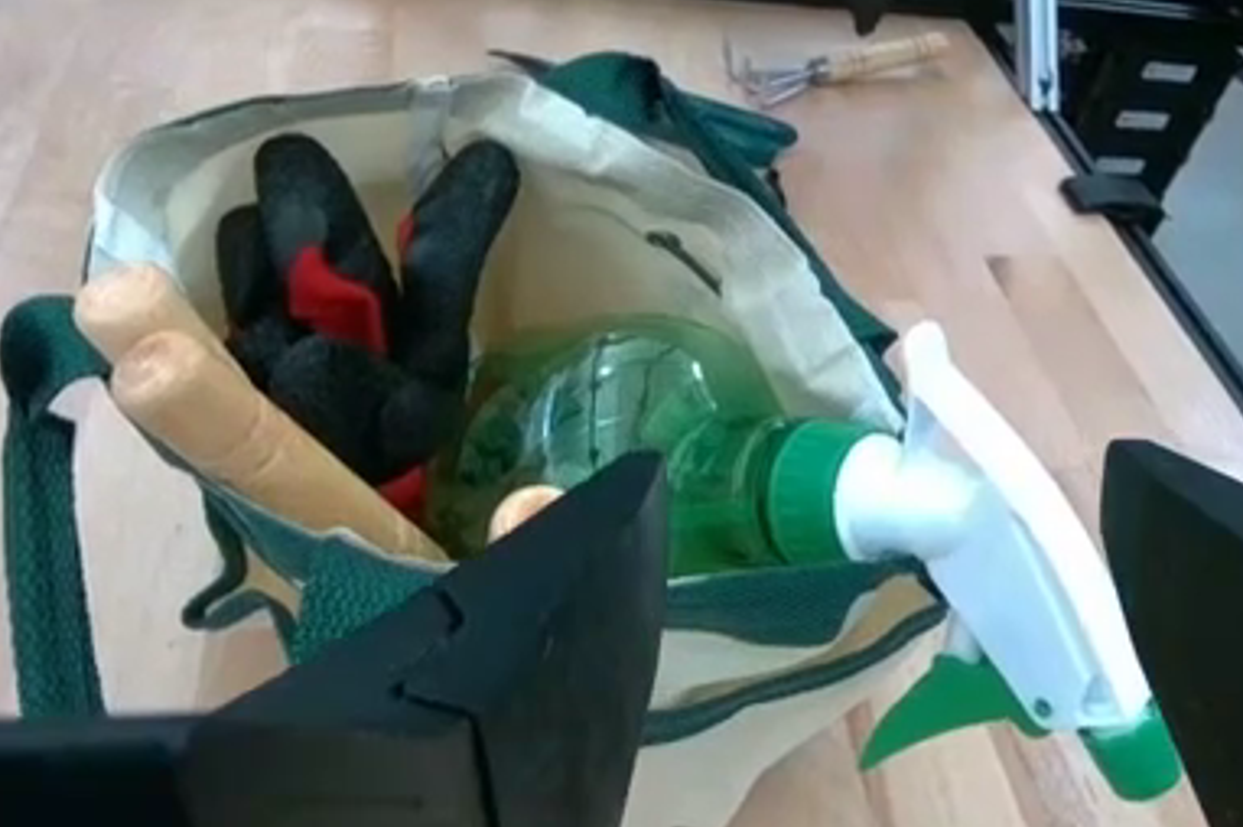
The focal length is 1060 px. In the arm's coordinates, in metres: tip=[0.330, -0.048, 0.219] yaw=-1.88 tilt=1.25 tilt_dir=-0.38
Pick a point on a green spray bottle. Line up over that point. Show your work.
Green spray bottle: at (704, 483)
Going straight down, the gripper lands: below the picture
Error right in the picture ≈ -0.008 m
Error up in the picture ≈ 0.079 m
Picture right, in the arm's axes = (cos(yaw), sin(yaw)) = (cos(-1.88), sin(-1.88)) = (-0.304, -0.953)
Picture up, in the arm's axes = (-sin(yaw), cos(yaw)) = (0.953, -0.304)
Move = error right * picture right + error up * picture up = -0.008 * (-0.304, -0.953) + 0.079 * (0.953, -0.304) = (0.078, -0.016) m
Goal = tip + move = (0.330, -0.048) + (0.078, -0.016) = (0.408, -0.064) m
Length of the move = sqrt(0.078^2 + (-0.016)^2) = 0.080 m
Lined up before the move (within 0.02 m)? 0.080 >= 0.02, so no
